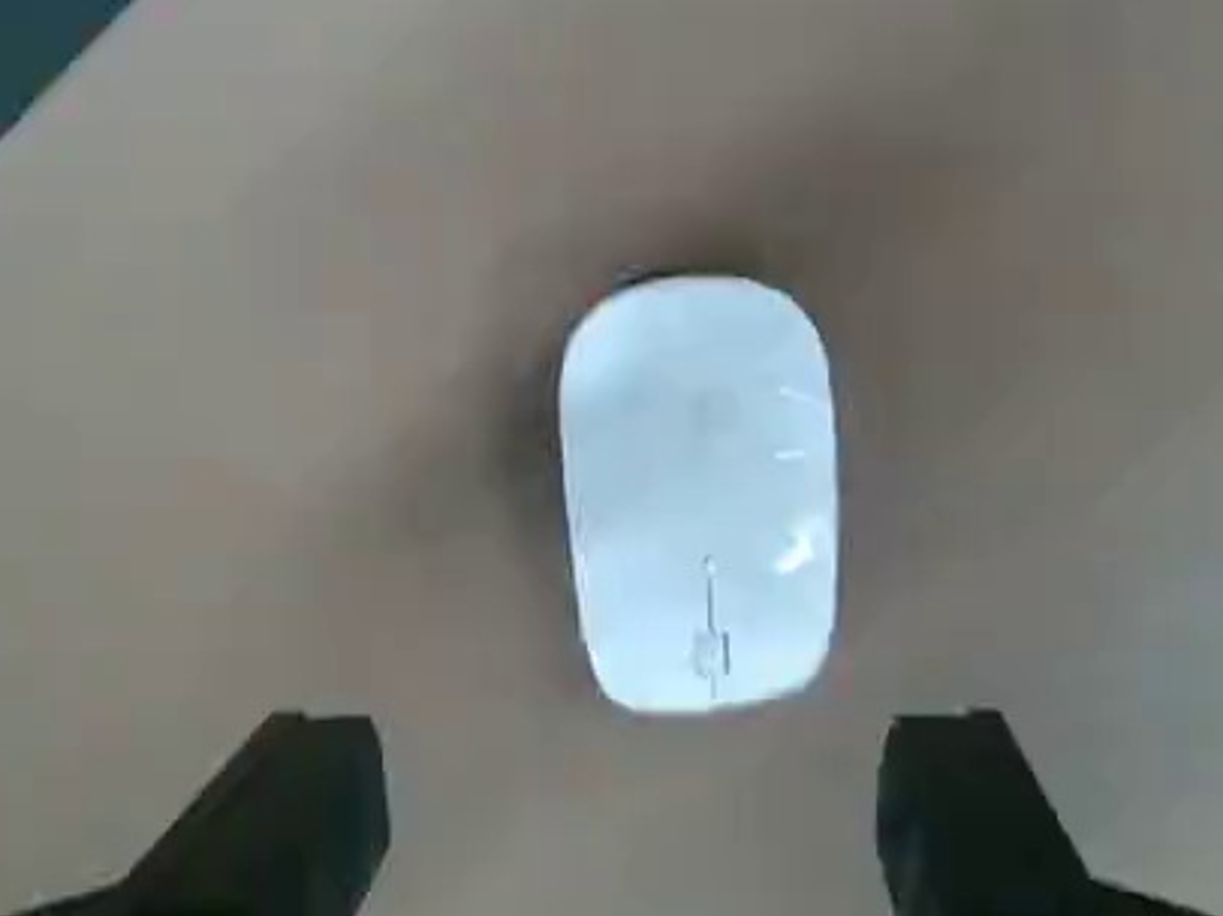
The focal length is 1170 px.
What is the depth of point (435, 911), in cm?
31.8
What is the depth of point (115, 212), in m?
0.231
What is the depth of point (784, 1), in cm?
22.7
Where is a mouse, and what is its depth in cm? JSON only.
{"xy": [697, 408], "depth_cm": 23.2}
